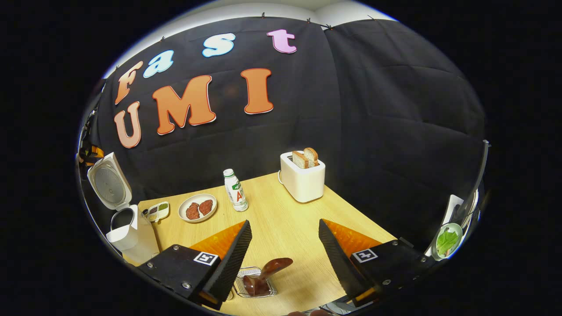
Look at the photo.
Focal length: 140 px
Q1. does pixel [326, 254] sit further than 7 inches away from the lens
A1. Yep

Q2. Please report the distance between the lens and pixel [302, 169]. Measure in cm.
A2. 46.6 centimeters

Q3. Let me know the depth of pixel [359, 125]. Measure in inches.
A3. 29.2 inches

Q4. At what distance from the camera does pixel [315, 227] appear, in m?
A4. 0.395 meters

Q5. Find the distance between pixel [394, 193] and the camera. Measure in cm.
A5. 61.2 centimeters

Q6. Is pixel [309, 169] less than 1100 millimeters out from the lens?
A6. Yep

